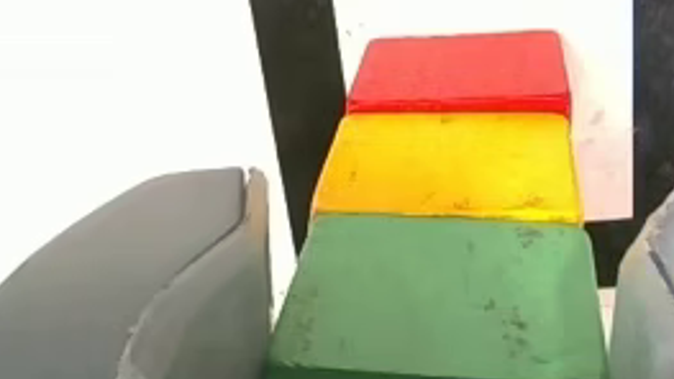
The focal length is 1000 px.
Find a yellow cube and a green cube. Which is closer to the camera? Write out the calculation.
Yellow cube: at (444, 165), depth ≈ 16.0 cm
Green cube: at (439, 352), depth ≈ 11.8 cm
Comparison: 11.8 < 16.0
Answer: green cube
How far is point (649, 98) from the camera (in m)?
0.213
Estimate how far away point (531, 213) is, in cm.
14.3
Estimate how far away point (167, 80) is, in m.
0.229
